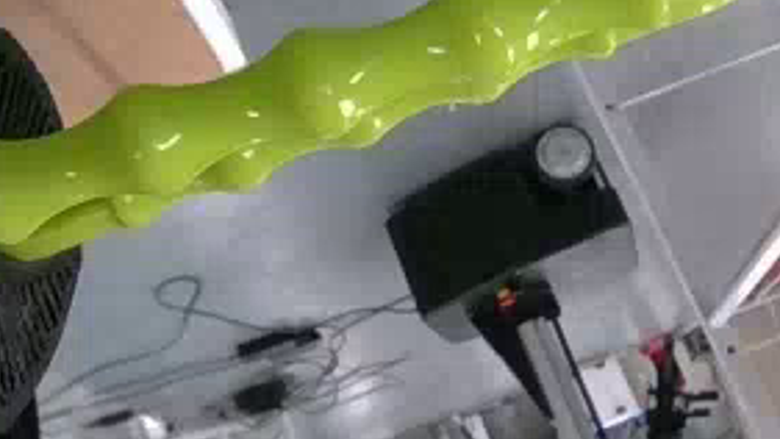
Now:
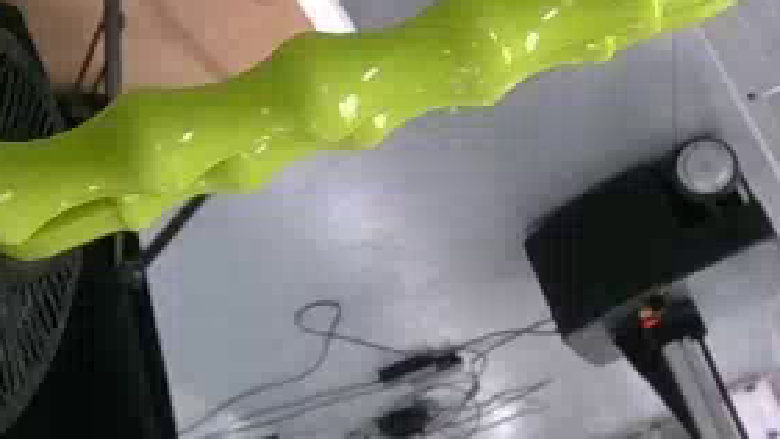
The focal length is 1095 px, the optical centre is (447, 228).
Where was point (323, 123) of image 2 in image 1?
moved
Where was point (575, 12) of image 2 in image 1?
moved
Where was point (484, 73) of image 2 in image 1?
moved
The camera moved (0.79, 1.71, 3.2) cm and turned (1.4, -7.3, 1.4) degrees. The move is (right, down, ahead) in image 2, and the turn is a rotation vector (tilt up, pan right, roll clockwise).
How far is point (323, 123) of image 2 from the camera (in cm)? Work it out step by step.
In image 1: it moved, so can't triangulate
Estimated depth ≈ 15.3 cm
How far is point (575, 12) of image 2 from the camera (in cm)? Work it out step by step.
In image 1: it moved, so can't triangulate
Estimated depth ≈ 15.7 cm
